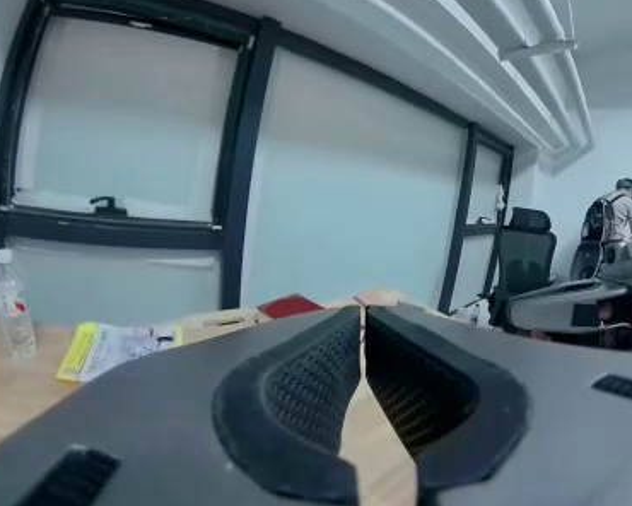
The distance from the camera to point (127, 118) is 780 millimetres.
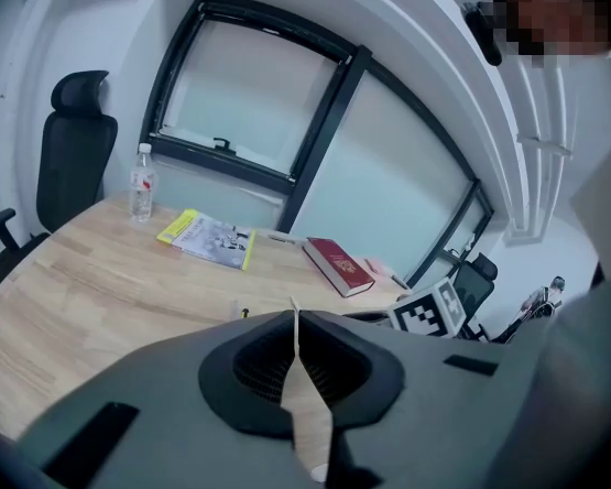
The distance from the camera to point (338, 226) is 1228 millimetres.
